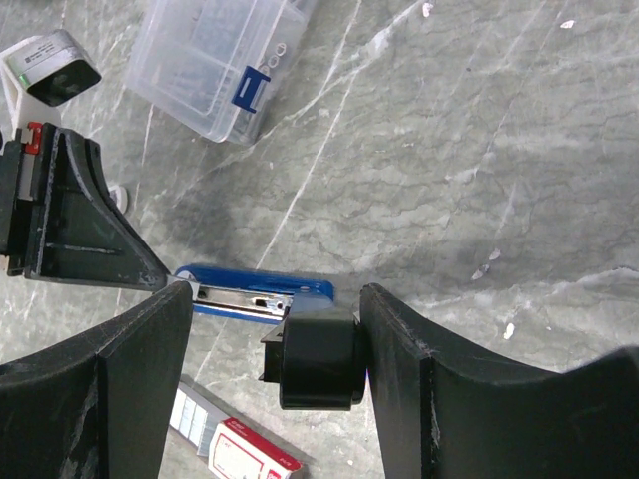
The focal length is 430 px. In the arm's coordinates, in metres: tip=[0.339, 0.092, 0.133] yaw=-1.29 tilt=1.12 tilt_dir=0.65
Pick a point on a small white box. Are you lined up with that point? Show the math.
Small white box: pixel (245, 456)
Going straight down, the gripper lands at: (415, 292)
Gap right in the image ≈ -0.115 m
Gap up in the image ≈ -0.110 m
Image right, in the arm's axes = (cos(yaw), sin(yaw)) = (cos(-1.29), sin(-1.29)) = (0.277, -0.961)
Image up, in the arm's axes = (-sin(yaw), cos(yaw)) = (0.961, 0.277)
Move = gap right × image right + gap up × image up = -0.115 × (0.277, -0.961) + (-0.110) × (0.961, 0.277) = (-0.138, 0.080) m
Target = tip + move = (0.339, 0.092) + (-0.138, 0.080) = (0.201, 0.172) m
Distance to move = √((-0.138)² + 0.080²) = 0.160 m
Lined up (within 0.02 m)? 0.160 ≥ 0.02, so no
